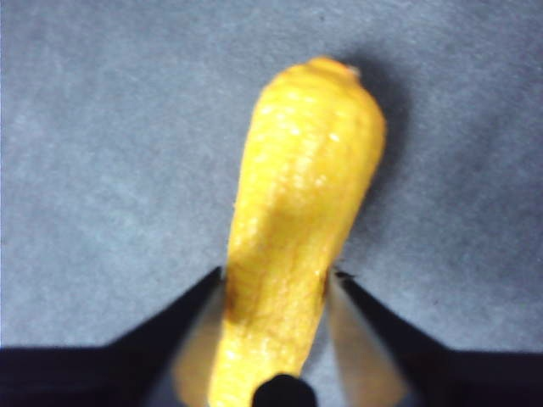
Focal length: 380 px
### What is the distance between the camera and the spot at x=35, y=145, in metres?
0.178 m

### From the camera, how far is the spot at x=136, y=192, in metres?
0.169 m

### Depth of the spot at x=132, y=287 from the viewer, in metres?
0.176 m

### Is the gap between the camera and the spot at x=175, y=117 smaller than 0.09 m? (Y/N)
N

### Camera-to-spot at x=193, y=319 range, in metres?
0.092 m

### What distance is there between the spot at x=175, y=117 and the spot at x=136, y=192, in metres?
0.038 m

### What's the 3D distance the spot at x=132, y=287 to the spot at x=246, y=269, in metres?
0.083 m

